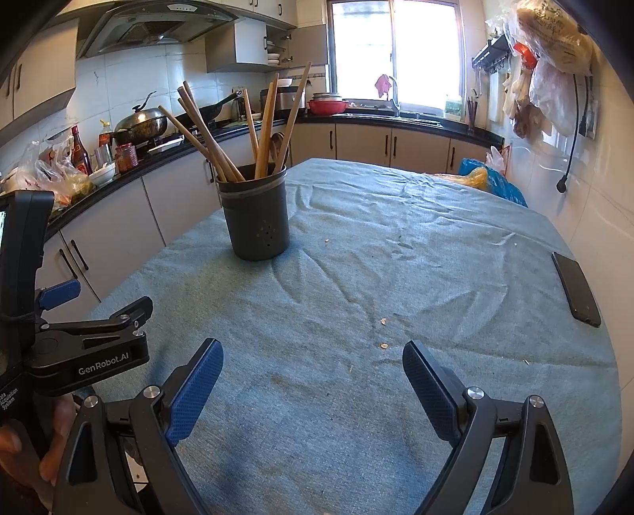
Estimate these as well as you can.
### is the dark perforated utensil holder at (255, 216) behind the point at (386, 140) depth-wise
No.

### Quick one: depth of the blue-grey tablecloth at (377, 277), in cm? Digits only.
26.0

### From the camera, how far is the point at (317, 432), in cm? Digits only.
13.9

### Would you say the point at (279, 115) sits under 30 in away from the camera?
No.

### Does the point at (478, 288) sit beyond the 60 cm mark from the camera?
No.

